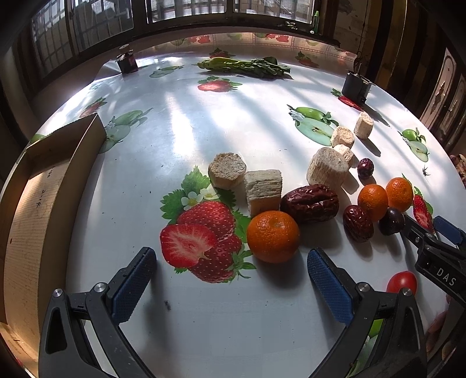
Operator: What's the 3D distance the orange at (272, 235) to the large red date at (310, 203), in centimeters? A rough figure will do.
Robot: It's about 4 centimeters.
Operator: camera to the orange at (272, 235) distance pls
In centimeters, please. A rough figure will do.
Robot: The camera is 9 centimeters from the orange at (272, 235).
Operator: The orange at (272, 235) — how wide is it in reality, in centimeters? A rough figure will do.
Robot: I'd put it at 3 centimeters.
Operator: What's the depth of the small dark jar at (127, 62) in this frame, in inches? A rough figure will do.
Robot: Around 14 inches.
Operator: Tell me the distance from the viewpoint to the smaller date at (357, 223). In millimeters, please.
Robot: Looks like 108 millimeters.
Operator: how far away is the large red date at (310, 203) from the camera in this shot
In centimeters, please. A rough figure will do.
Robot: I'd estimate 11 centimeters.
